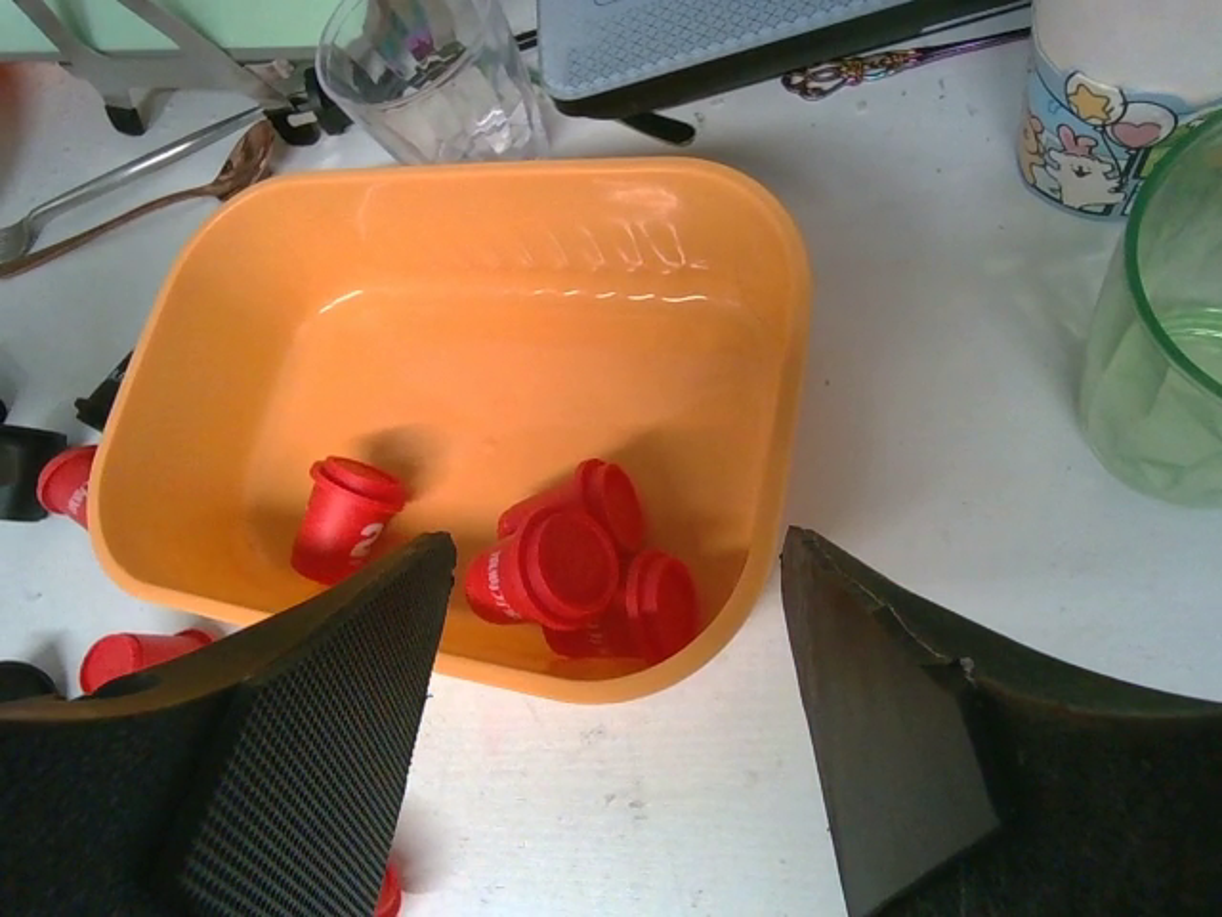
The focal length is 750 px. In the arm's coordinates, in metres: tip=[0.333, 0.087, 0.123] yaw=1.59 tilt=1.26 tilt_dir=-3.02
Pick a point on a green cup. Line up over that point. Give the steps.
Green cup: pixel (1152, 381)
Going straight down, the gripper lands at: (706, 630)
Error right in the image ≈ 0.117 m
Error up in the image ≈ 0.040 m
Image right, in the arm's axes = (cos(yaw), sin(yaw)) = (cos(1.59), sin(1.59)) = (-0.019, 1.000)
Image up, in the arm's axes = (-sin(yaw), cos(yaw)) = (-1.000, -0.019)
Move = error right × image right + error up × image up = 0.117 × (-0.019, 1.000) + 0.040 × (-1.000, -0.019) = (-0.042, 0.116) m
Target = tip + move = (0.333, 0.087) + (-0.042, 0.116) = (0.291, 0.203) m
Distance to move = √((-0.042)² + 0.116²) = 0.123 m
Lined up already (within 0.02 m)? 0.123 ≥ 0.02, so no
